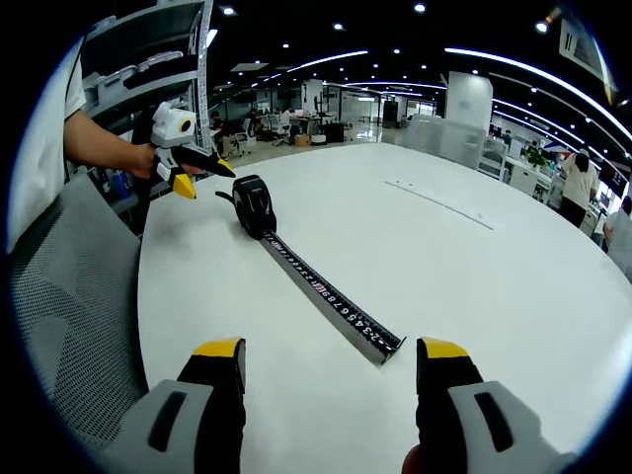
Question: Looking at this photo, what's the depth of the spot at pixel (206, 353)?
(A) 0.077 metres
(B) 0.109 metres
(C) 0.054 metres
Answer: A

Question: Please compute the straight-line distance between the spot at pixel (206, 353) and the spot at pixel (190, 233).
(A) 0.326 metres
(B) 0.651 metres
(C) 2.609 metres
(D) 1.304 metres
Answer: A

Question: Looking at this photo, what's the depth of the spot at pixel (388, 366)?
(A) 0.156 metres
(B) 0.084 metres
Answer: A

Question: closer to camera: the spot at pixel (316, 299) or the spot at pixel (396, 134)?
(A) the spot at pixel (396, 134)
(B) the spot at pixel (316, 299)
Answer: B

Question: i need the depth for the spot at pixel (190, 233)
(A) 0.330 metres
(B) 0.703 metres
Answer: A

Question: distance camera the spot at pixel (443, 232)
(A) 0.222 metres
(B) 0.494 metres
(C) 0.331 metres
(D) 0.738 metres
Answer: C

